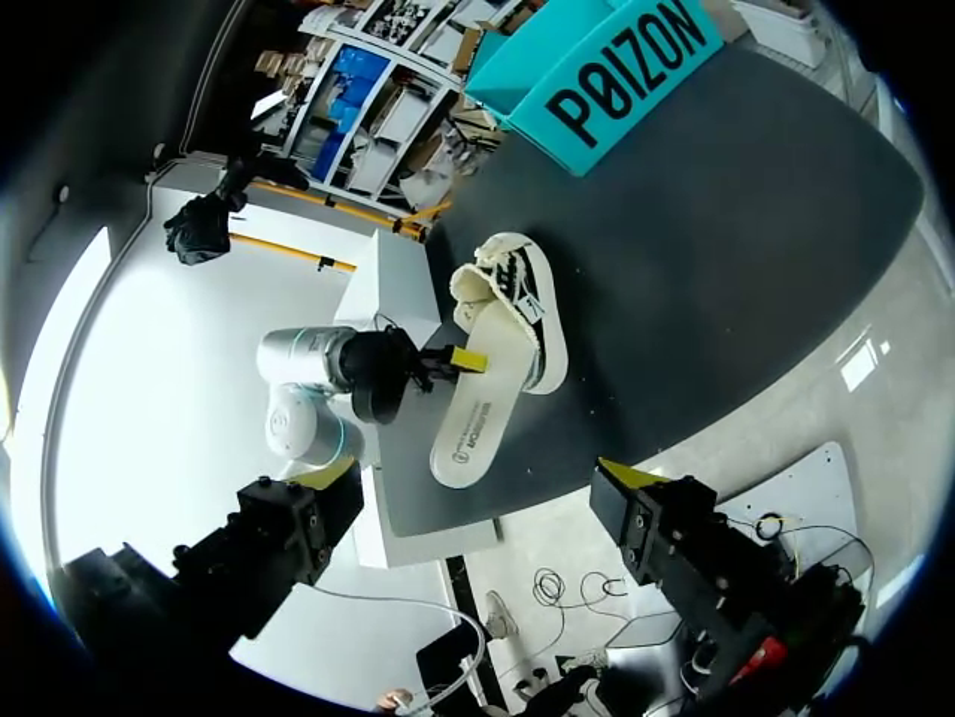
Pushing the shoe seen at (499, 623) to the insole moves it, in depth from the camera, closer
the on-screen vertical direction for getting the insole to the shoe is down
